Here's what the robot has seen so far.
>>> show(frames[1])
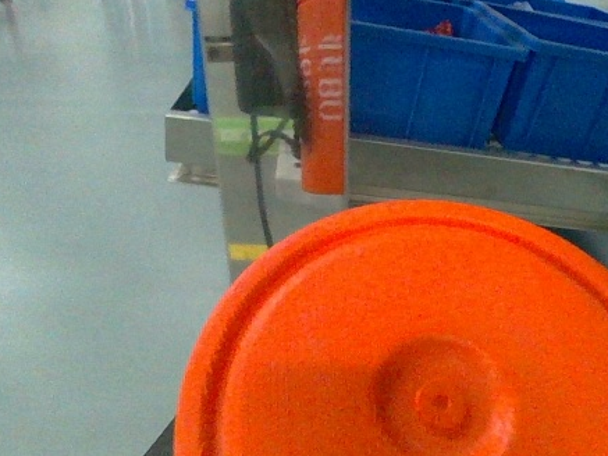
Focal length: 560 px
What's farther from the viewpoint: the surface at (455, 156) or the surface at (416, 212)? surface at (455, 156)
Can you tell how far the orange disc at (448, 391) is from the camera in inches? 2.8
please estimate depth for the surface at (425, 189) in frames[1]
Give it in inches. 33.1
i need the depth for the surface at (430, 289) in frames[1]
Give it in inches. 2.8
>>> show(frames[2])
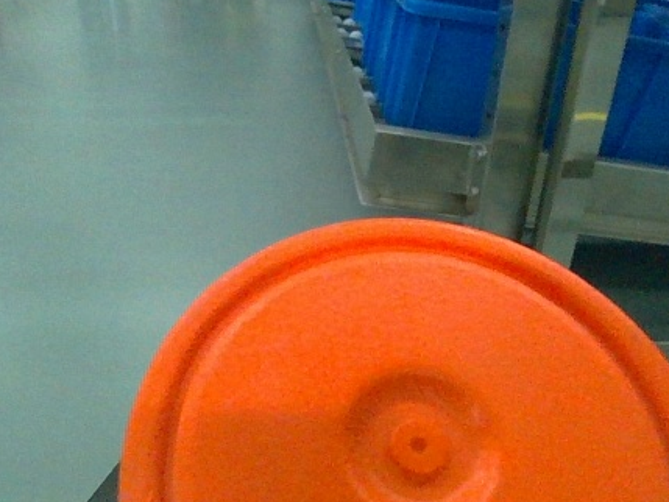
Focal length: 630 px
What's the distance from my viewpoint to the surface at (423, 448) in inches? 2.8
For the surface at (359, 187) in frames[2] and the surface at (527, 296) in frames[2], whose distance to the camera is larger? surface at (359, 187) in frames[2]
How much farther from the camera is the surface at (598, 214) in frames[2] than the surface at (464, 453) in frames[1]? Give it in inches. 31.5
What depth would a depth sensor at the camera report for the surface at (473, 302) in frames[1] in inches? 2.8
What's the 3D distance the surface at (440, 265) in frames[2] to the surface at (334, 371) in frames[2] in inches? 0.7
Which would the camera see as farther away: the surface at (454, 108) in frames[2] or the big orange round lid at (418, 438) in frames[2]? surface at (454, 108) in frames[2]
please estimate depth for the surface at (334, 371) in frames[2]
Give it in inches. 2.9
